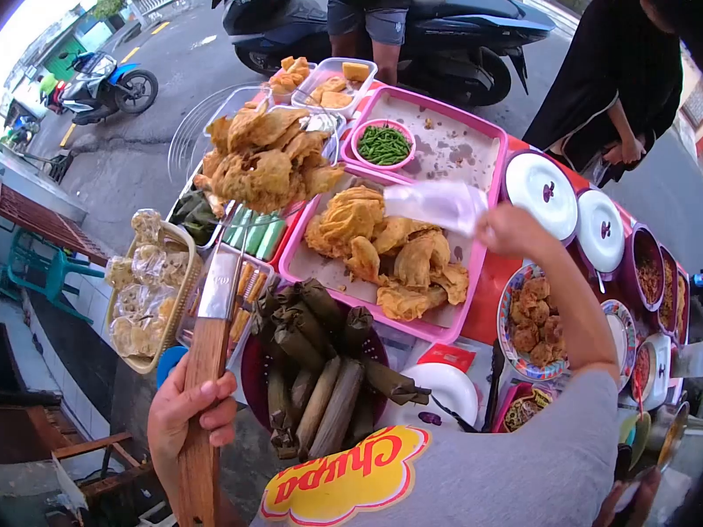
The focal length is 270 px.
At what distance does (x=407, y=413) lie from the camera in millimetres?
415

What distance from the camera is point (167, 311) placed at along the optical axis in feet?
1.489

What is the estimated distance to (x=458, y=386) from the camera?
0.418 meters

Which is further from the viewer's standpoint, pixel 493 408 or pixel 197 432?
pixel 493 408

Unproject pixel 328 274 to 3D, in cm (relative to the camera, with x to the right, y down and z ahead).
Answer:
(-4.5, 2.2, 53.5)

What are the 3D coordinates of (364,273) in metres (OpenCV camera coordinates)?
(0.023, 0.019, 0.491)

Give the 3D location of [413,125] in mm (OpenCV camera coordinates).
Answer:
(160, -350, 609)

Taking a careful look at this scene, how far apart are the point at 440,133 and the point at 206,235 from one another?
0.610 metres

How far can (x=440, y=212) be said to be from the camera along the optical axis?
42.9 centimetres

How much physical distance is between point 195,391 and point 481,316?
51.6cm

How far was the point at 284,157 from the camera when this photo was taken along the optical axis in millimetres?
310

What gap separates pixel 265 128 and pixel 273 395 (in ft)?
1.290

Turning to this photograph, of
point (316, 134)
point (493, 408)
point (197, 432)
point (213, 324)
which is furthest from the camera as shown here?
point (493, 408)

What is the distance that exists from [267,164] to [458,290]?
14.85 inches

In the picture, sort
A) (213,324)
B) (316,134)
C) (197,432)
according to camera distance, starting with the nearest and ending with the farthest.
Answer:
(197,432) < (213,324) < (316,134)

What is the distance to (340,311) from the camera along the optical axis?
0.410 m

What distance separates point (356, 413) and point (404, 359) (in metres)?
0.163

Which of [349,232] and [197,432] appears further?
[349,232]

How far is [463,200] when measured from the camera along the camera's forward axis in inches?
16.89

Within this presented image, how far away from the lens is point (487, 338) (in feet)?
1.550

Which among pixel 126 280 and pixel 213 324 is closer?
pixel 213 324

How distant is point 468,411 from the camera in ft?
1.355

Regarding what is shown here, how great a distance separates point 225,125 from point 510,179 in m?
0.542
